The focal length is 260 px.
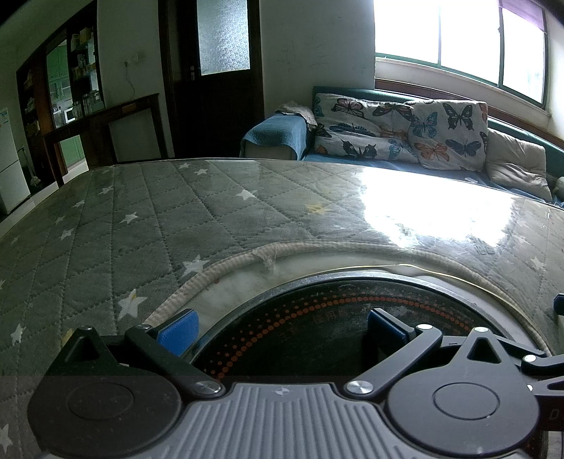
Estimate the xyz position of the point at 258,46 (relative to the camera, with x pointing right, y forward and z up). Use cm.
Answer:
(-17.2, 139.2, 137.4)

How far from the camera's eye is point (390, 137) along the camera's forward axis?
1299 mm

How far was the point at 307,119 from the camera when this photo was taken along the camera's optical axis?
1.305 meters

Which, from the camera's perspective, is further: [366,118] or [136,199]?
[366,118]

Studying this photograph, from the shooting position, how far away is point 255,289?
18.1 centimetres

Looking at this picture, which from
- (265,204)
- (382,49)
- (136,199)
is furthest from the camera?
(382,49)

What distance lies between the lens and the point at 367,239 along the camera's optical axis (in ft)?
0.704

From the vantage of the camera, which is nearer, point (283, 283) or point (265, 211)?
point (283, 283)

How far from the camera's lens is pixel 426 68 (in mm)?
1524

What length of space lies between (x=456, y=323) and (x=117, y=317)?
234mm

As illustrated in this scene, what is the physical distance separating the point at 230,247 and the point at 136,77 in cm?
236.4

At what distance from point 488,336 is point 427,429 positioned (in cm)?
5.8

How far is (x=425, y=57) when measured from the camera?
5.120 ft

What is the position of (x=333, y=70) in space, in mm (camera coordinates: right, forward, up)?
(329, 1408, 1156)

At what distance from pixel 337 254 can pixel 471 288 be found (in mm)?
116

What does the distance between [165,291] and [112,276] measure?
0.060 m

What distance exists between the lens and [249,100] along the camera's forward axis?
5.850 ft

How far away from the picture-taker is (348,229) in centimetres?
22.8

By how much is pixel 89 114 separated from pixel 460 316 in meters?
2.321

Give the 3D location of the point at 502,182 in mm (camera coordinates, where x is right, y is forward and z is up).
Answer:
(1243, 1069, 376)

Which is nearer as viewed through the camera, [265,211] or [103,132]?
[265,211]

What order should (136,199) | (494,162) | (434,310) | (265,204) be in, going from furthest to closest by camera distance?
(494,162)
(136,199)
(265,204)
(434,310)

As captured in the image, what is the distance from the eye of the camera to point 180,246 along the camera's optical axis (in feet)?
0.704
